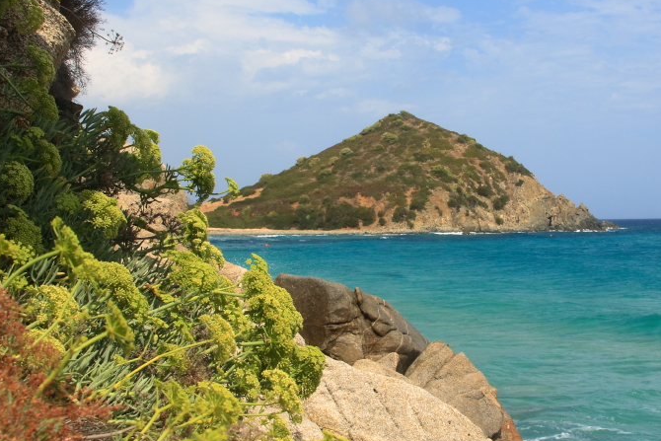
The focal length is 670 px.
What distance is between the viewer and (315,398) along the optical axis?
6.23 meters

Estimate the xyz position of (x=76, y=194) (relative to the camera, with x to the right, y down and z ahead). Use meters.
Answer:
(-1.94, -0.19, 5.26)

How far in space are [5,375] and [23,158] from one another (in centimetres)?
261

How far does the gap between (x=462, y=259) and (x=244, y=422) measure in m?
43.4

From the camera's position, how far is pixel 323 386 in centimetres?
642

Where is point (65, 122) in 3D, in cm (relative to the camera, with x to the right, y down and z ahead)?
(-217, -80, 565)

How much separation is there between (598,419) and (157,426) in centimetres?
1052

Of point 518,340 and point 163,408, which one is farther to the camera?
point 518,340

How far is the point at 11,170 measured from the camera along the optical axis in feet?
15.0

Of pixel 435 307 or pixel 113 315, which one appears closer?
pixel 113 315

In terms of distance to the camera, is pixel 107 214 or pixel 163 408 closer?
pixel 163 408

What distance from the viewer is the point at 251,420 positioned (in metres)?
4.00

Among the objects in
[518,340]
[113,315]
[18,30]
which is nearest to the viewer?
[113,315]

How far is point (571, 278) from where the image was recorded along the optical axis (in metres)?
34.7

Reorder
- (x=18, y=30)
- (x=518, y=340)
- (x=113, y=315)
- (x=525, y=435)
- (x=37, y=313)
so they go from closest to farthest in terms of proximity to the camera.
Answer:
1. (x=113, y=315)
2. (x=37, y=313)
3. (x=18, y=30)
4. (x=525, y=435)
5. (x=518, y=340)

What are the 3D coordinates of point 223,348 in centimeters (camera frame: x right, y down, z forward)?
(-54, 66, 343)

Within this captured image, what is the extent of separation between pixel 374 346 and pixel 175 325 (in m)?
7.91

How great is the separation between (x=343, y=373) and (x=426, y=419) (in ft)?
3.10

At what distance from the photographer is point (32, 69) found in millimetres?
6053

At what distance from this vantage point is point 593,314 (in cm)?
2338

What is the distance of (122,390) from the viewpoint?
369cm

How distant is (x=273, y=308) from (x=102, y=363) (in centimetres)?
99

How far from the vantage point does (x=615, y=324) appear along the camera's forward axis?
21682 millimetres
